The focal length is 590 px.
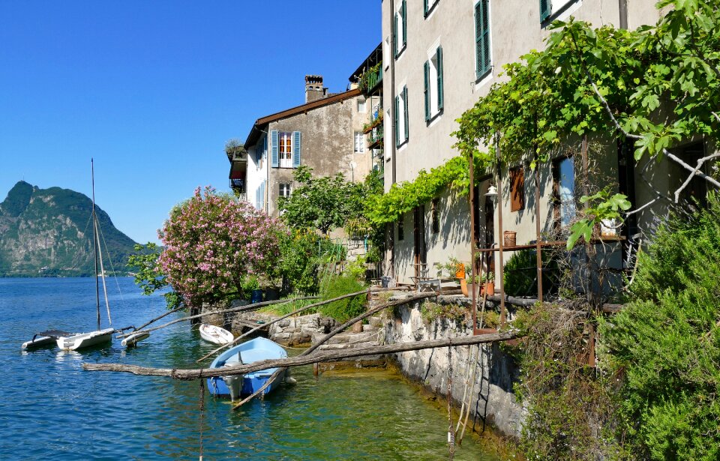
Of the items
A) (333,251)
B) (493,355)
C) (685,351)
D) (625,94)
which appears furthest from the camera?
(333,251)

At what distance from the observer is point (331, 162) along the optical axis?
115ft

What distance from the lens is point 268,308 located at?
26500mm

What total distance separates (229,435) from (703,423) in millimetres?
9633

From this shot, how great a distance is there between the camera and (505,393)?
9281mm

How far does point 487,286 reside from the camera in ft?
33.1

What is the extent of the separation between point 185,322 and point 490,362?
30.3 m

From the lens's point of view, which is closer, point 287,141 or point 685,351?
point 685,351

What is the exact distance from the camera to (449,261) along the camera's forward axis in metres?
15.4

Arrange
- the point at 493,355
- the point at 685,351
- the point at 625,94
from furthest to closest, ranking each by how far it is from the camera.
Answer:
the point at 493,355 > the point at 625,94 > the point at 685,351

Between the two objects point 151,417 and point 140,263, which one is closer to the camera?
point 151,417

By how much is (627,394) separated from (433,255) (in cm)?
1121

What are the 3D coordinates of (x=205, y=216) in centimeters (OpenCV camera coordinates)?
(-708, -65, 2686)

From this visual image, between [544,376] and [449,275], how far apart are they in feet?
26.8

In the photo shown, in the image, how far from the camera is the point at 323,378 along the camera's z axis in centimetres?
1661

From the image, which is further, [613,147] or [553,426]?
[613,147]

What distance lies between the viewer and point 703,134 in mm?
6613

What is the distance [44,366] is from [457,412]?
54.5 ft

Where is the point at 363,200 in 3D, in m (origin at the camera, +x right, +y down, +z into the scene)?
(0.16, -1.40, 27.34)

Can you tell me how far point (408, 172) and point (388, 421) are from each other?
29.9ft

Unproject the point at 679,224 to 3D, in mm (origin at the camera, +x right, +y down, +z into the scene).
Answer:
(2894, -54, 5320)

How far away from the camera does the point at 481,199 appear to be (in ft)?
46.0

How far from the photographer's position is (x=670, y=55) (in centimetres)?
700
